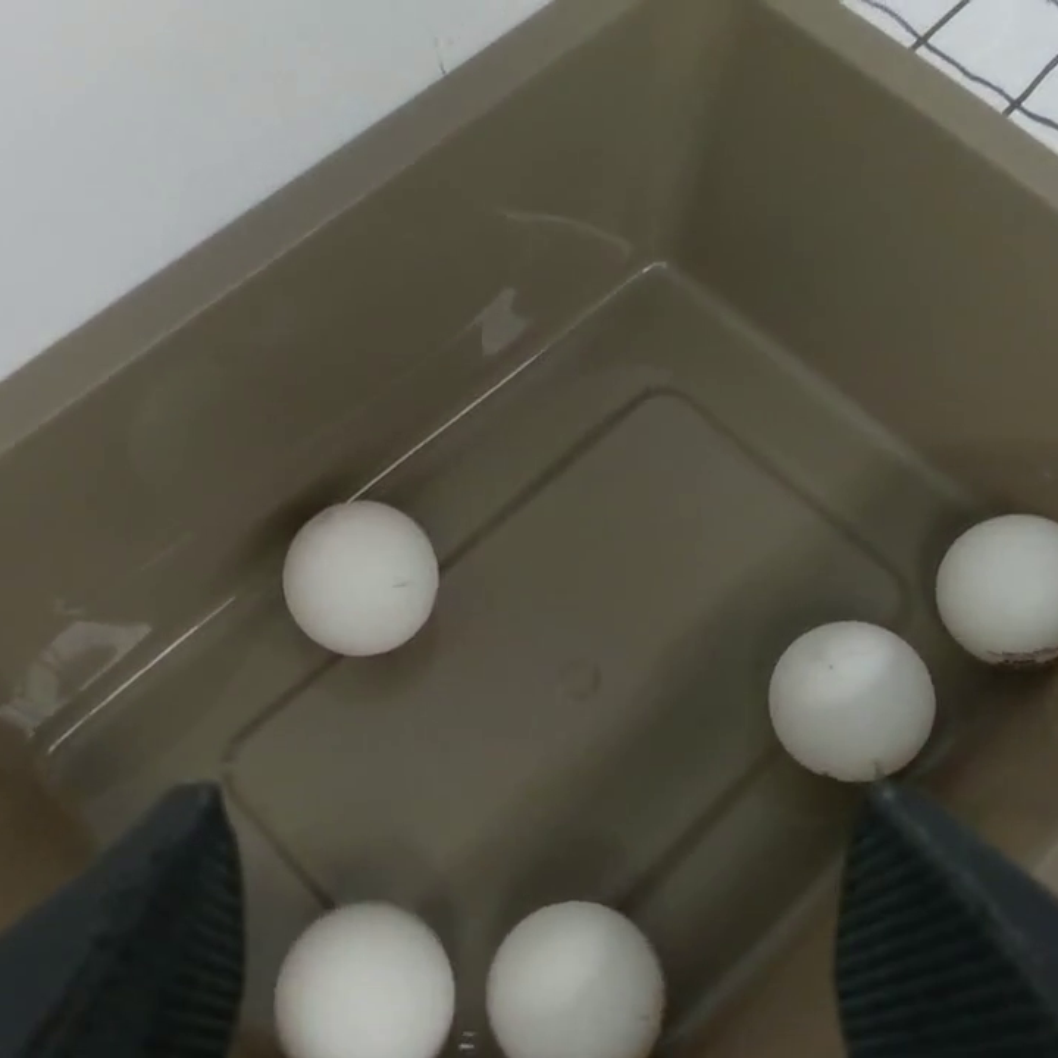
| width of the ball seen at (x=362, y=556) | 39 millimetres. |
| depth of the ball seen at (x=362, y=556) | 328 millimetres. |
